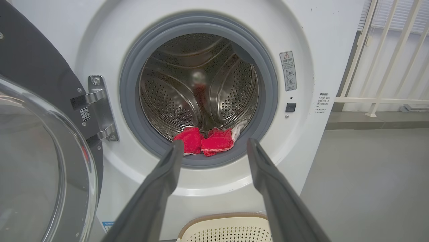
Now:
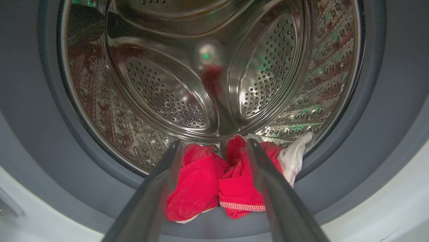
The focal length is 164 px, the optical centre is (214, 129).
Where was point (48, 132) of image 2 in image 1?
[139, 107]
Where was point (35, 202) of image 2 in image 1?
[132, 136]
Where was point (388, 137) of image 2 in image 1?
[268, 107]
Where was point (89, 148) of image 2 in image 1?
[147, 120]
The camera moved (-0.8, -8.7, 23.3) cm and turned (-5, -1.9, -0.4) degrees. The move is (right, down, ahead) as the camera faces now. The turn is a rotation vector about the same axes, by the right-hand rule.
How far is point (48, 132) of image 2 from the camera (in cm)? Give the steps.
In image 1: (139, 107)
Lens distortion: too large to triangulate
Depth by eye: about 14.4 cm
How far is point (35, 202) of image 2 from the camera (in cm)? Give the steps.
In image 1: (132, 136)
Lens distortion: too large to triangulate
Depth by eye: about 14.2 cm
